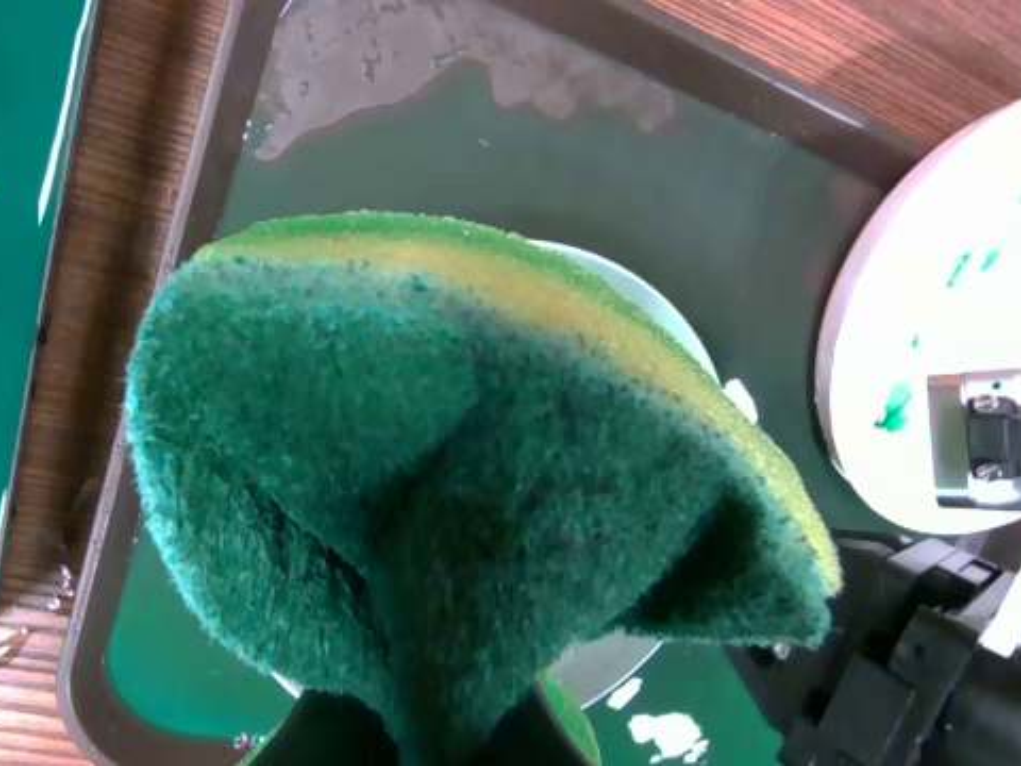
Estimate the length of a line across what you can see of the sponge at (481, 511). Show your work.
True span ≈ 5.0 cm
Edges: (383, 213), (535, 673)
Span in the image = √((535 - 383)² + (673 - 213)²) = 484 px
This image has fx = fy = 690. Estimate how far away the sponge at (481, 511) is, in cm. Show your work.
Distance from the camera = focal length · true span / span in the image = 690 · 5.0 / 484 = 7.1 cm
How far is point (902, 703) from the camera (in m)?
0.176
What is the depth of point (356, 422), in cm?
6.8
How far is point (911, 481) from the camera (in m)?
0.301
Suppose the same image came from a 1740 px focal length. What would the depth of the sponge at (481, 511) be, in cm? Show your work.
Distance from the camera = focal length · true span / span in the image = 1740 · 5.0 / 484 = 18.0 cm
